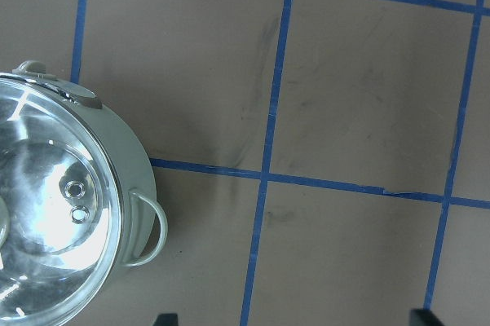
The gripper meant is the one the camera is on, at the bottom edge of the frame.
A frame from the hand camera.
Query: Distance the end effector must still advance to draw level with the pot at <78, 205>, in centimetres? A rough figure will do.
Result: Approx. 23 cm.
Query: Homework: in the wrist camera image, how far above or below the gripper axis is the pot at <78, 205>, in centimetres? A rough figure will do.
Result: Up by 1 cm.
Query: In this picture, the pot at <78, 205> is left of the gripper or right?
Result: Left.
